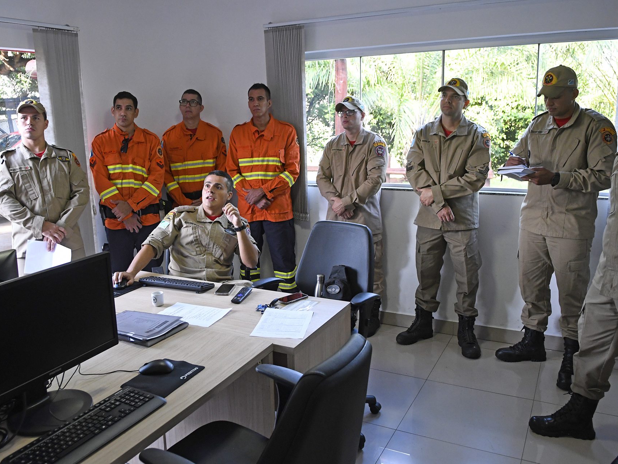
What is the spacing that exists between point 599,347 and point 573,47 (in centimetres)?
217

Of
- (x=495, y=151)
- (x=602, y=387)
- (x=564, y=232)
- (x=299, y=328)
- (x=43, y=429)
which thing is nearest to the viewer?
(x=43, y=429)

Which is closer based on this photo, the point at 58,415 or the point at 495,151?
the point at 58,415

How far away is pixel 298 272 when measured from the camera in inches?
118

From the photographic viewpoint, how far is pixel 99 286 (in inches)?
65.2

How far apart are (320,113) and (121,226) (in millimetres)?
1975

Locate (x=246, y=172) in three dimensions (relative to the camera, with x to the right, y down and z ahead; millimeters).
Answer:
(-543, -513, 4266)

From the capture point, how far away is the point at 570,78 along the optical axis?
303 cm

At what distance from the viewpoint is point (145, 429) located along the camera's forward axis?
1.39m

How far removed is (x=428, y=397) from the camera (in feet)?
9.75

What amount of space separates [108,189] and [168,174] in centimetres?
55

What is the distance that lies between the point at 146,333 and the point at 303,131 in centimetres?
265

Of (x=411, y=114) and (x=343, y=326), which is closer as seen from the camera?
(x=343, y=326)

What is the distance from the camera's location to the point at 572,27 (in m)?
3.29

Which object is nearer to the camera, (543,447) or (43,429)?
(43,429)

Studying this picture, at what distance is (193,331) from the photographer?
205cm

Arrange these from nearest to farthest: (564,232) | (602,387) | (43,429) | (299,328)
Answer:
(43,429)
(299,328)
(602,387)
(564,232)

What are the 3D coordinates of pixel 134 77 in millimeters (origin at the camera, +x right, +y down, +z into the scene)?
(-1655, -1464, 4708)

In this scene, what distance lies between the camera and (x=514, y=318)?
372 centimetres

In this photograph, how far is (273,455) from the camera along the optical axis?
1.15m

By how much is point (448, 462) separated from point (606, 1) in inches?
117

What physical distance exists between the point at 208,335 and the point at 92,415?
62 cm

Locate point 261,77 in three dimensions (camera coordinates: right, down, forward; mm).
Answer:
(-422, -1364, 4375)
